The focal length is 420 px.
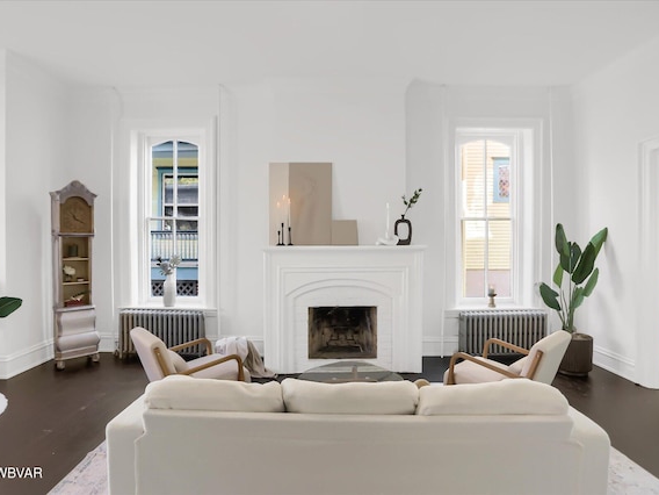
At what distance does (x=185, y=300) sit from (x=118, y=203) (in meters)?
1.50

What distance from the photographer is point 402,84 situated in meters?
4.96

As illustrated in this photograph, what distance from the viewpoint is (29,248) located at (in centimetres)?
462

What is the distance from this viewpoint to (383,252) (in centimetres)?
469

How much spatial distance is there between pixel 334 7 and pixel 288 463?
335 centimetres

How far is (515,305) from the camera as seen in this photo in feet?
18.3

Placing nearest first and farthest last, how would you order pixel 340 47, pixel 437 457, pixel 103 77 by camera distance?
pixel 437 457 → pixel 340 47 → pixel 103 77

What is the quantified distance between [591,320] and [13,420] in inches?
237

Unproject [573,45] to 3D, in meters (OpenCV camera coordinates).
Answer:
(2.42, -2.00, 4.22)

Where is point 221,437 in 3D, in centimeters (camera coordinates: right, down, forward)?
(-48, 84, 184)

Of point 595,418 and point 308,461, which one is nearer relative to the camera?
point 308,461

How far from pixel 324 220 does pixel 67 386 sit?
3165 millimetres

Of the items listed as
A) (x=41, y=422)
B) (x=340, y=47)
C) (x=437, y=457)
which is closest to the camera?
(x=437, y=457)

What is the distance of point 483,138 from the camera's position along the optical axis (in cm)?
557

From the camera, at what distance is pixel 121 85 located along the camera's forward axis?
5.14 metres

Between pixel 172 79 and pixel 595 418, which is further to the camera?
pixel 172 79

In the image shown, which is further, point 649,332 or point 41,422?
point 649,332

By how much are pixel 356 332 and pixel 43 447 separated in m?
3.13

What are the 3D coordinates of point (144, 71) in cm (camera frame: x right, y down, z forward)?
(-212, -201, 474)

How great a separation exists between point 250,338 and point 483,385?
3749 mm

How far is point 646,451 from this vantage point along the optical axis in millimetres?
2957

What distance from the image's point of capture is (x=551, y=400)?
6.11 ft

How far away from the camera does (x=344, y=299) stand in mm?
4697
